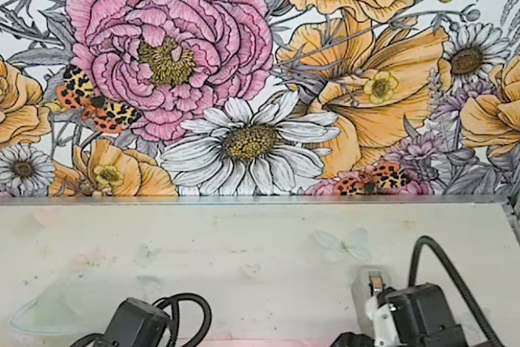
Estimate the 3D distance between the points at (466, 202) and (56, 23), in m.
0.875
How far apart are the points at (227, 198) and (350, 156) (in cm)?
26.3
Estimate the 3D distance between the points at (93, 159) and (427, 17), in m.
0.649
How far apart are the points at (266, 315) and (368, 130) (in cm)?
40.9
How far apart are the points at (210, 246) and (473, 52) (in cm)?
56.7
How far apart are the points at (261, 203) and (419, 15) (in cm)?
46.3
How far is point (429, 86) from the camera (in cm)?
109.5
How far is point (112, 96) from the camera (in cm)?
110.3
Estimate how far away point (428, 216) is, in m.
1.240
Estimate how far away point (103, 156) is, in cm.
121.1
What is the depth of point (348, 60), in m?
1.053
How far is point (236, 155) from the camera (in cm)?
121.3
